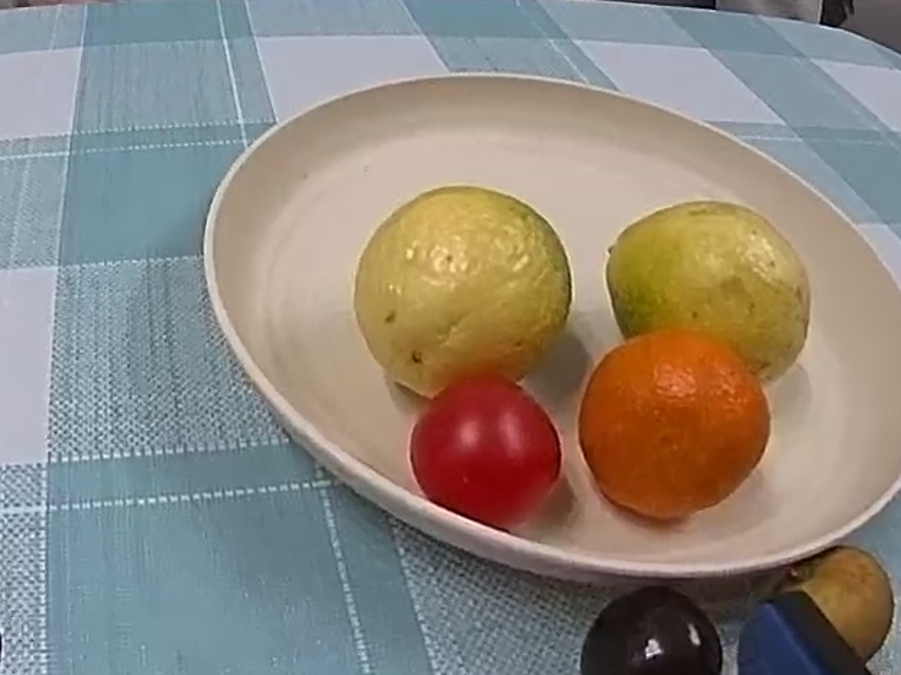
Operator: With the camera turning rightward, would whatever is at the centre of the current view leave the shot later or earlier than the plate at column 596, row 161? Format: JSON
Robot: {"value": "earlier"}
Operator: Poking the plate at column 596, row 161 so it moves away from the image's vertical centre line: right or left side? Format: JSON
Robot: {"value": "left"}
